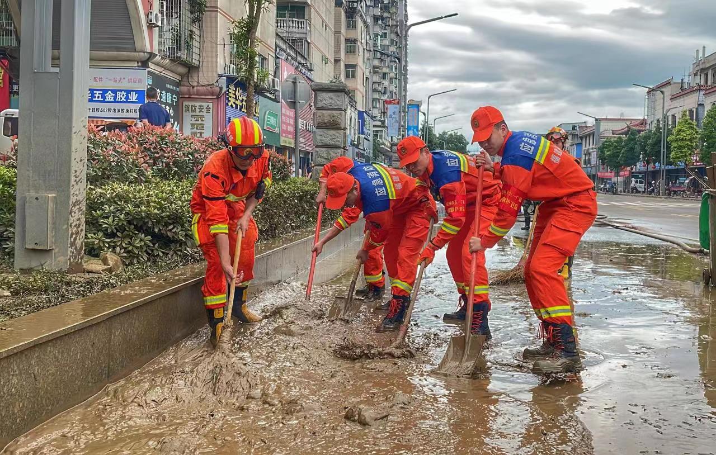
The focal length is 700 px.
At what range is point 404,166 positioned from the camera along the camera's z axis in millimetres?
5512

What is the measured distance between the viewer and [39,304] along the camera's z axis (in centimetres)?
434

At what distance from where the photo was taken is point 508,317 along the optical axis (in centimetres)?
624

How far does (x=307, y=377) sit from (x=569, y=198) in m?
2.03

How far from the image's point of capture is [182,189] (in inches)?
285

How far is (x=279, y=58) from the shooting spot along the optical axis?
101 ft

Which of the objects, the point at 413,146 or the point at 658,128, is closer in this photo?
the point at 413,146

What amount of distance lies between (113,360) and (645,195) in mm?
58945

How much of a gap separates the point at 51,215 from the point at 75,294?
3.16 feet

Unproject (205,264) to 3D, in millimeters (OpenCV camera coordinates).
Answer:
(-1338, 326, 6160)

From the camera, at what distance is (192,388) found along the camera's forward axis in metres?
3.91

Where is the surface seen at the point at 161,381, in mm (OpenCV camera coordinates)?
(-1115, 876, 3992)

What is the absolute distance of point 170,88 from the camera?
20.2 metres

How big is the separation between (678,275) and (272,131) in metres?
22.4

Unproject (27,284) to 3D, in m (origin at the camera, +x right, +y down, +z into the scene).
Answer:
(-2.26, 0.39, 4.80)

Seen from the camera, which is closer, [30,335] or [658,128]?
[30,335]

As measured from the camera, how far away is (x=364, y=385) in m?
4.13

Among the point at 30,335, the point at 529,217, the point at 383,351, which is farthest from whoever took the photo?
the point at 529,217

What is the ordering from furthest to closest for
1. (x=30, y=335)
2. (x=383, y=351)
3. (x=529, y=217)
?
(x=529, y=217) > (x=383, y=351) > (x=30, y=335)

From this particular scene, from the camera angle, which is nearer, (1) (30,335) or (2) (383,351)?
(1) (30,335)

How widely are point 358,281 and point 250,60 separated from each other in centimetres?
456

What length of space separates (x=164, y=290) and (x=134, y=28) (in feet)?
48.8

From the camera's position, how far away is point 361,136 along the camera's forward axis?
54625 mm
